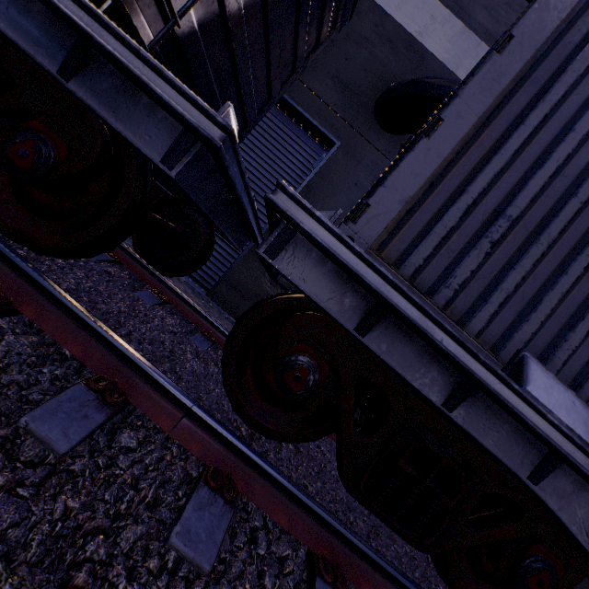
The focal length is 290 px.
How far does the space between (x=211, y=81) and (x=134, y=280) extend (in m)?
2.35

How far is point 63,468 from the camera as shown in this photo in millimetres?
1170

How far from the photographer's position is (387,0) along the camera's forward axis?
6.71 metres

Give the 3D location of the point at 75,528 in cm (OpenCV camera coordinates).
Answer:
(-78, 83, 105)

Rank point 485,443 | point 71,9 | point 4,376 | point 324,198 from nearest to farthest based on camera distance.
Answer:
point 4,376
point 71,9
point 485,443
point 324,198

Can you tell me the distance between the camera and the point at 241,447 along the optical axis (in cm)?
166

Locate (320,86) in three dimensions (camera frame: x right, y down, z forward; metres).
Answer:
(0.59, -4.69, 6.62)

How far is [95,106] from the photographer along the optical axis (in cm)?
157

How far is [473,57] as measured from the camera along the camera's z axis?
6801 mm

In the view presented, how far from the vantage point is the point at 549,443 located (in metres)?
1.66

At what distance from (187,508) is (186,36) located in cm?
324

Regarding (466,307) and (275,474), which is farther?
(466,307)

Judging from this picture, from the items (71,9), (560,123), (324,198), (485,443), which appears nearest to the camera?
(71,9)

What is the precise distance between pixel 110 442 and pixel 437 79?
7.28 m

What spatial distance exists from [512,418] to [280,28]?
4.27 m

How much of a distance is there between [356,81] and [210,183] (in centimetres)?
651

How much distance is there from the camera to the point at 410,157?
5.92 ft

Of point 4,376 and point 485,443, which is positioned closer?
point 4,376

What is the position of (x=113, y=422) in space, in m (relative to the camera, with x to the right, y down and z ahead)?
(-0.91, 0.65, 1.48)

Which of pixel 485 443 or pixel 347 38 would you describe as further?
pixel 347 38

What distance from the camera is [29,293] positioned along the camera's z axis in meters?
1.63

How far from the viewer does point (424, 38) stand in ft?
22.1

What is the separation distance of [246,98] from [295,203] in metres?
2.93
